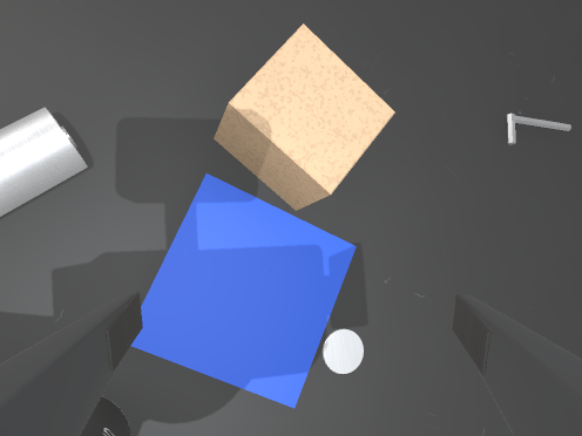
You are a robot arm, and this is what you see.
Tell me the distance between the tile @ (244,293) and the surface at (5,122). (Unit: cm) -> around 14.9 centimeters
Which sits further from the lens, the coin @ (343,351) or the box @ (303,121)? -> the coin
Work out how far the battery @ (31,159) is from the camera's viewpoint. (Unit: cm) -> around 19.5 centimeters
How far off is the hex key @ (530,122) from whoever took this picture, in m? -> around 0.316 meters
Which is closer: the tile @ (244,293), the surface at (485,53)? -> the tile @ (244,293)
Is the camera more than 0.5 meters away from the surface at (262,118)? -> nope
